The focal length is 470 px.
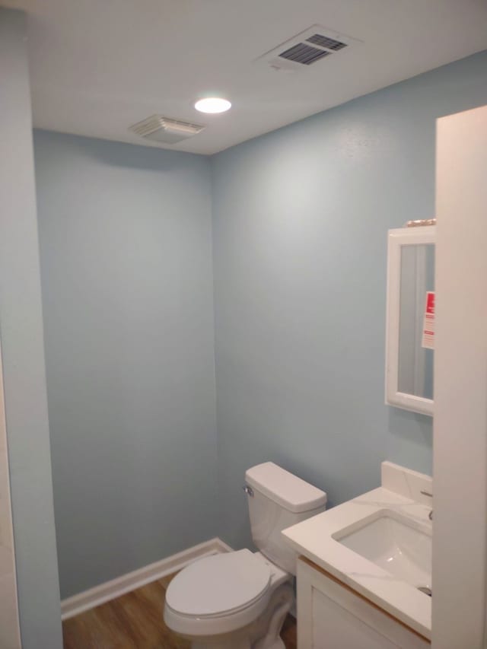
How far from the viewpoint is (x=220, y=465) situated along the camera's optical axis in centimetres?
296

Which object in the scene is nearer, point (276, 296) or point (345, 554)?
point (345, 554)

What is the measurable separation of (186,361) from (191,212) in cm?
86

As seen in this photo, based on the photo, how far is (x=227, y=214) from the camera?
268cm

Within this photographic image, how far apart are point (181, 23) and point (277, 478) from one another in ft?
6.11

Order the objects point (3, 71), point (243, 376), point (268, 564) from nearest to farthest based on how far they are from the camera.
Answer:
point (3, 71), point (268, 564), point (243, 376)

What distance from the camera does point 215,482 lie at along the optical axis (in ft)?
9.82

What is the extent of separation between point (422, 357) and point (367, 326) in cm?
29

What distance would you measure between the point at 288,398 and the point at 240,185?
1163 mm

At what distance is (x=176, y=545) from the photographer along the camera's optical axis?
112 inches

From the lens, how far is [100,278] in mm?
2445

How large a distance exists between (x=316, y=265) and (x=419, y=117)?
28.5 inches

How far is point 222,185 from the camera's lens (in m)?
2.70

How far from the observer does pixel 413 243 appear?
1.65 meters

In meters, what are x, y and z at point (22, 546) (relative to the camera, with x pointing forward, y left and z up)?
(1.33, 0.62, -0.62)

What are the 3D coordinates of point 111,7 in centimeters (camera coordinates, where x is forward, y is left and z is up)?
(121, 34, 81)

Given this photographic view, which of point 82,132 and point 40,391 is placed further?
point 82,132

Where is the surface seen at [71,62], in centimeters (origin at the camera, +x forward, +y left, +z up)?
(151, 55, 84)

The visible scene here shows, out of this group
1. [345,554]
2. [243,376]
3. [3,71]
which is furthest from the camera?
[243,376]

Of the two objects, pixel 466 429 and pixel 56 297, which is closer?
pixel 466 429

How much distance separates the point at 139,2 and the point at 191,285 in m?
1.68

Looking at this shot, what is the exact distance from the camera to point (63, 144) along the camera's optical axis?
89.8 inches

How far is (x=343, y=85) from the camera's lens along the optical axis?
1.76 metres
